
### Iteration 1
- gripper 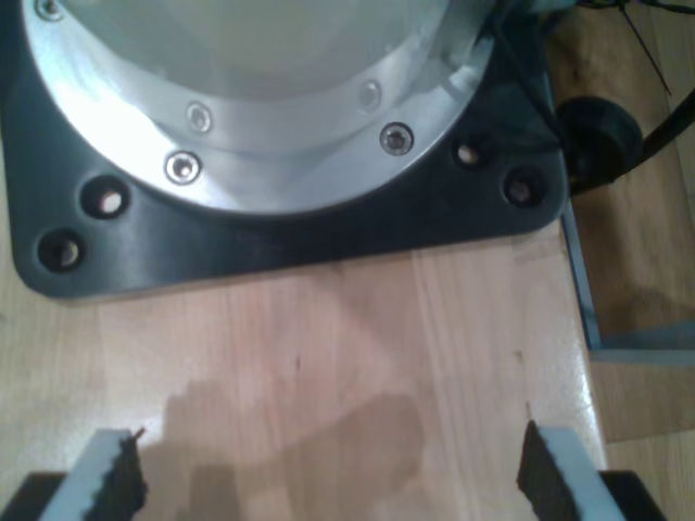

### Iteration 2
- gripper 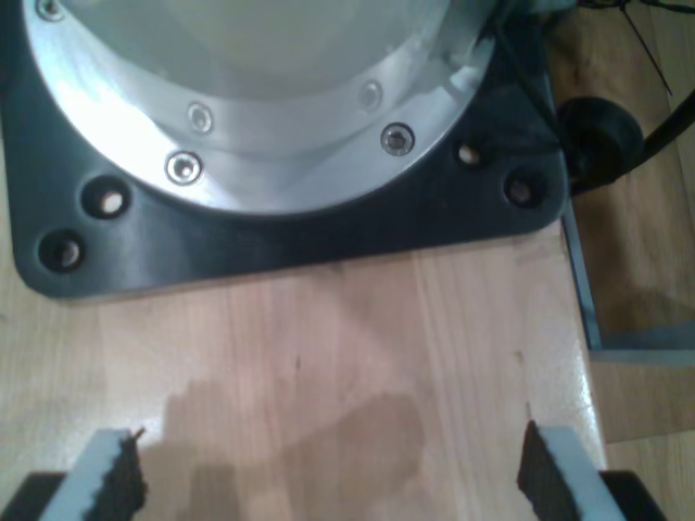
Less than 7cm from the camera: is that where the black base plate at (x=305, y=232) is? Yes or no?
No

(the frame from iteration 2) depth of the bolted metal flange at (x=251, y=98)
10.5cm

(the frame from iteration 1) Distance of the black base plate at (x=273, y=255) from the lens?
17.0cm

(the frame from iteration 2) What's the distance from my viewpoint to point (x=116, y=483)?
11.4cm

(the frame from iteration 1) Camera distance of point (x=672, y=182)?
98.5cm

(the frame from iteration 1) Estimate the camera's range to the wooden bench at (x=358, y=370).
17.4cm

